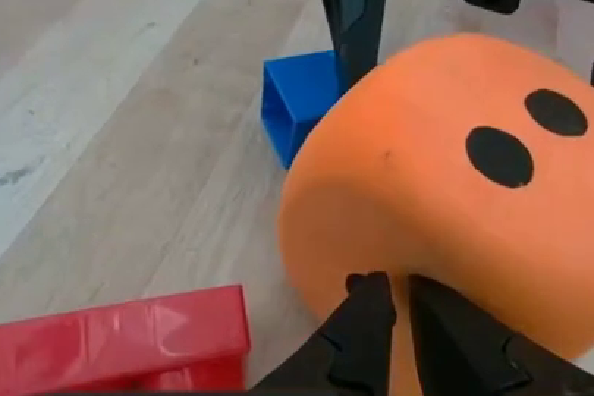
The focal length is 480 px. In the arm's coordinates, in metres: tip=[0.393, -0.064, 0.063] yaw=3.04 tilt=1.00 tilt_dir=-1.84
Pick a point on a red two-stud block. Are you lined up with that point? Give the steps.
Red two-stud block: at (166, 343)
Where the gripper would land if lowered straight down: (398, 286)
Offset right in the picture ≈ -0.052 m
Offset up in the picture ≈ -0.006 m
Picture right, in the arm's axes = (cos(yaw), sin(yaw)) = (cos(3.04), sin(3.04)) = (-0.995, 0.101)
Picture up, in the arm's axes = (-sin(yaw), cos(yaw)) = (-0.101, -0.995)
Move = offset right · picture right + offset up · picture up = -0.052 · (-0.995, 0.101) + (-0.006) · (-0.101, -0.995) = (0.052, 0.001) m
Goal = tip + move = (0.393, -0.064) + (0.052, 0.001) = (0.445, -0.063) m
Length of the move = √(0.052² + 0.001²) = 0.052 m
Lined up (within 0.02 m)? 0.052 ≥ 0.02, so no
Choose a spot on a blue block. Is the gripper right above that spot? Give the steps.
Blue block: at (299, 77)
Where the gripper would land if lowered straight down: (398, 286)
Offset right in the picture ≈ -0.025 m
Offset up in the picture ≈ 0.091 m
Picture right, in the arm's axes = (cos(yaw), sin(yaw)) = (cos(3.04), sin(3.04)) = (-0.995, 0.101)
Picture up, in the arm's axes = (-sin(yaw), cos(yaw)) = (-0.101, -0.995)
Move = offset right · picture right + offset up · picture up = -0.025 · (-0.995, 0.101) + 0.091 · (-0.101, -0.995) = (0.016, -0.093) m
Goal = tip + move = (0.393, -0.064) + (0.016, -0.093) = (0.409, -0.157) m
Length of the move = √(0.016² + (-0.093)²) = 0.094 m
Lined up (within 0.02 m)? 0.094 ≥ 0.02, so no
